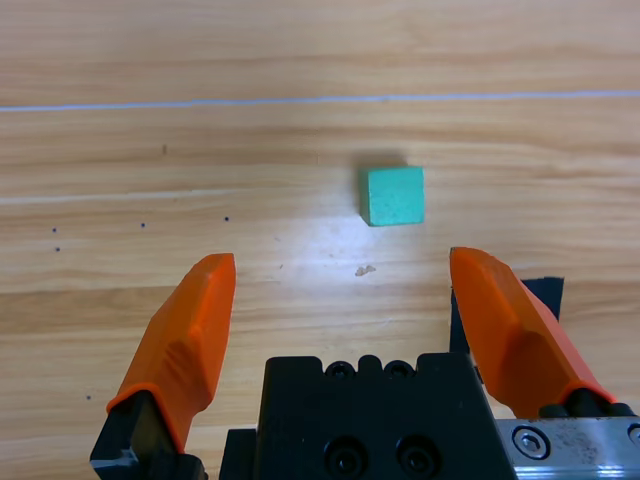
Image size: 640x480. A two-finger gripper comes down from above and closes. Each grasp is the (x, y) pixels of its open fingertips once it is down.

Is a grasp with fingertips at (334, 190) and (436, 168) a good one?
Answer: Yes

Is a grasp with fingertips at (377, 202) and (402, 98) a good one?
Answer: No

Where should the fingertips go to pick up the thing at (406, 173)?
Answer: [[345, 194], [425, 191]]

